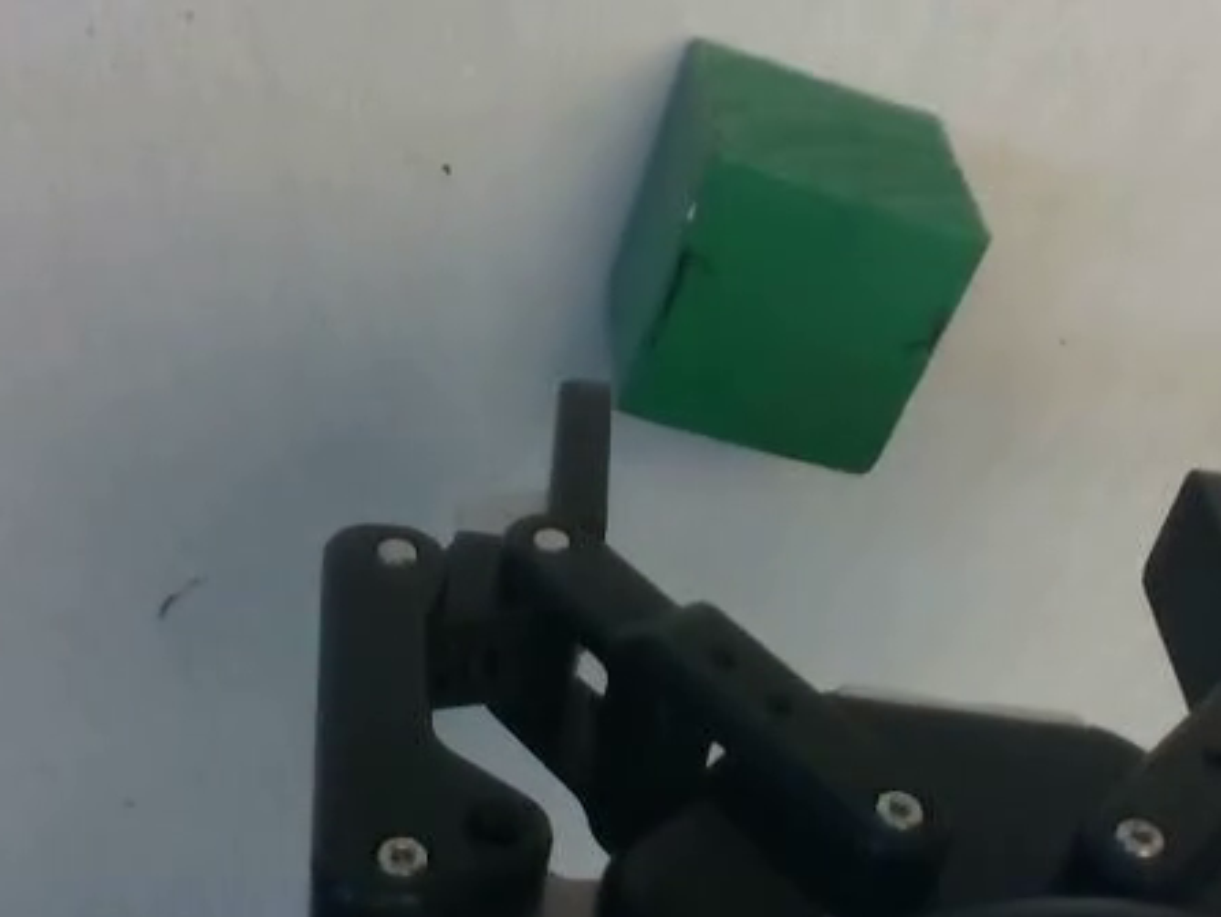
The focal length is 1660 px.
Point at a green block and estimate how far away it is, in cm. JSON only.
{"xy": [803, 247], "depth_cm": 27.0}
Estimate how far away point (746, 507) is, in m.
0.363
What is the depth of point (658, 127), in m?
0.306
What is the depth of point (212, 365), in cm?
33.4
